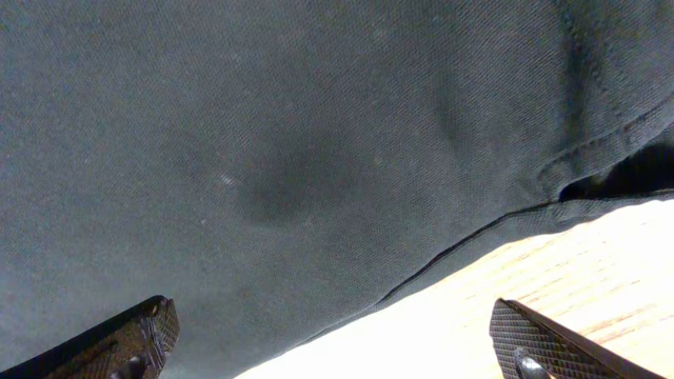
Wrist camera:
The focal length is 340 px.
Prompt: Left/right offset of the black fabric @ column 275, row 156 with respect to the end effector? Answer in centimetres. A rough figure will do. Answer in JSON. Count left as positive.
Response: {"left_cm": 2}

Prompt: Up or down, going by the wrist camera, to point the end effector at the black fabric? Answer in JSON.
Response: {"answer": "up"}

